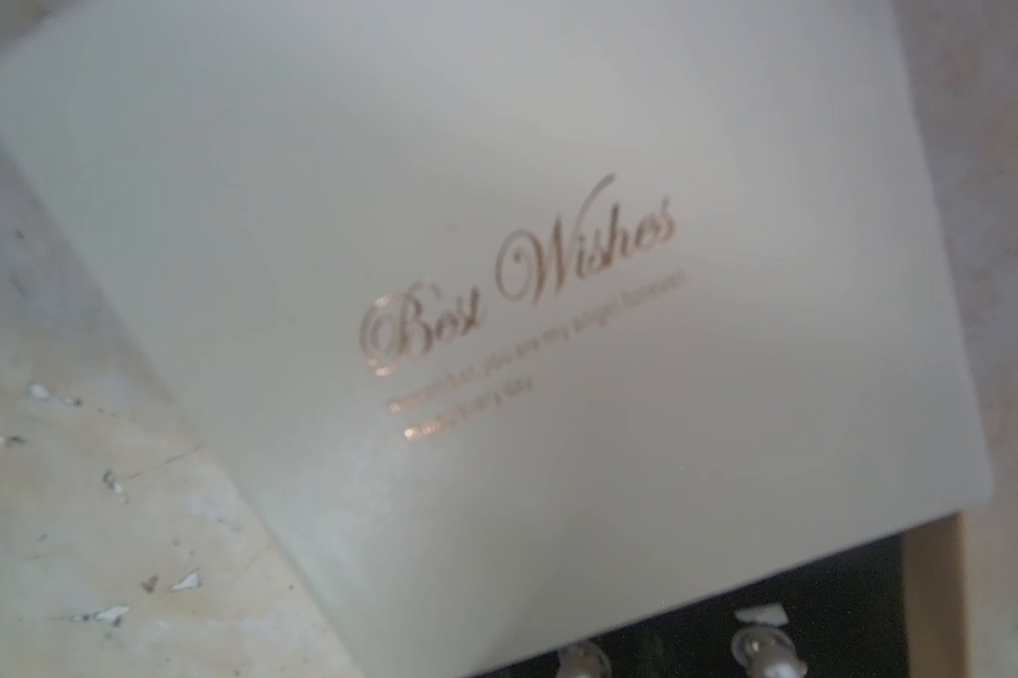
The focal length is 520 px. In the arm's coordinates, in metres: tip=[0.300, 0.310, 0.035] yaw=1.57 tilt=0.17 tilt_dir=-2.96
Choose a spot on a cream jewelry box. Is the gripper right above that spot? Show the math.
Cream jewelry box: at (472, 247)
Where the gripper would land: (584, 565)
Gap right in the picture ≈ -0.013 m
Gap up in the picture ≈ 0.070 m
Picture right, in the arm's axes = (cos(yaw), sin(yaw)) = (cos(1.57), sin(1.57)) = (0.001, 1.000)
Picture up, in the arm's axes = (-sin(yaw), cos(yaw)) = (-1.000, 0.001)
Move = gap right · picture right + gap up · picture up = -0.013 · (0.001, 1.000) + 0.070 · (-1.000, 0.001) = (-0.070, -0.013) m
Target = tip + move = (0.300, 0.310) + (-0.070, -0.013) = (0.230, 0.297) m
Length of the move = √((-0.070)² + (-0.013)²) = 0.071 m
Lined up (within 0.02 m)? 0.071 ≥ 0.02, so no
